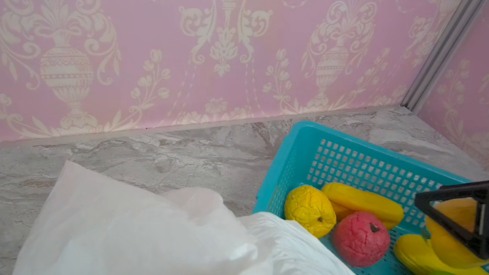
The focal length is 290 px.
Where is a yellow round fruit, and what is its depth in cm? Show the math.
Location: (309, 208)
Edges: (288, 196), (334, 224)
Size in pixels = √((334 - 288)² + (224 - 196)²) = 54 px
Physical size ≈ 7.9 cm
Distance = focal length · physical size / size in pixels = 290 · 7.9 / 54 = 42.4 cm
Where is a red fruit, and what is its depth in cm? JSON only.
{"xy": [360, 238], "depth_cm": 40.9}
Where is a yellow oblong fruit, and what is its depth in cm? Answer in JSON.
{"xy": [357, 199], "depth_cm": 46.8}
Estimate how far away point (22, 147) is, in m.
0.51
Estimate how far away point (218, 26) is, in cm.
54.5
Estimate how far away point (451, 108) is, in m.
0.78
